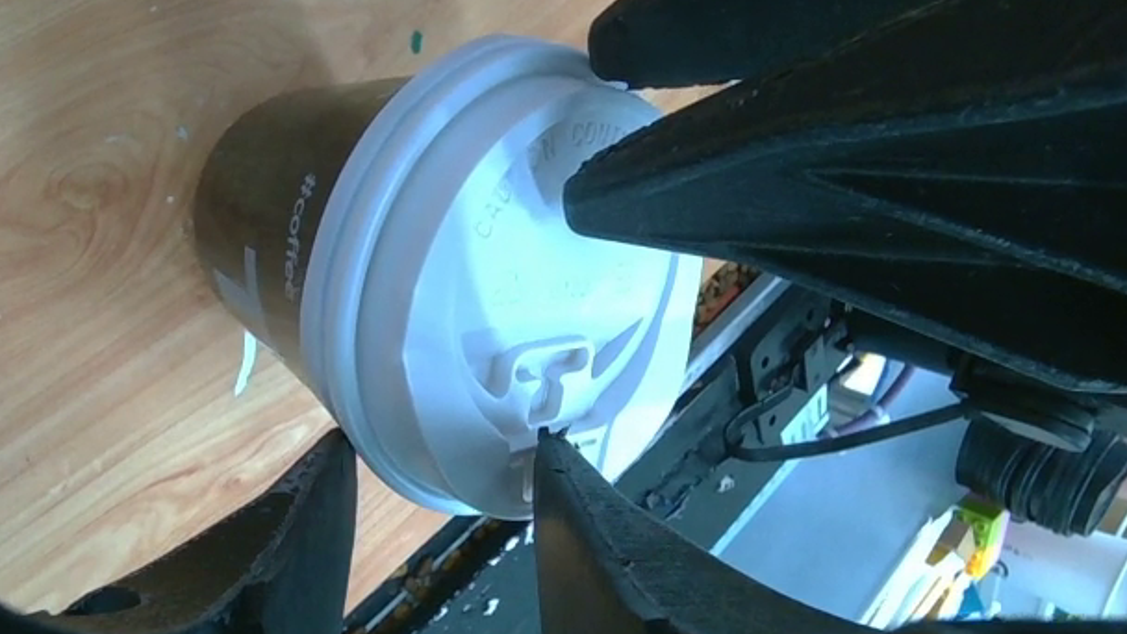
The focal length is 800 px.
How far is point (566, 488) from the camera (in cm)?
11.3
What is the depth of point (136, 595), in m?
0.075
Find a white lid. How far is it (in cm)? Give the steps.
Location: (493, 327)
Opposite edges: (464, 509), (542, 43)
Apparent size = √((542 - 464)² + (509 - 43)²) = 472 px
Actual size ≈ 7.8 cm
Depth = focal length × actual size / apparent size = 800 × 7.8 / 472 = 13.2 cm
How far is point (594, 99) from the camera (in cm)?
13.3
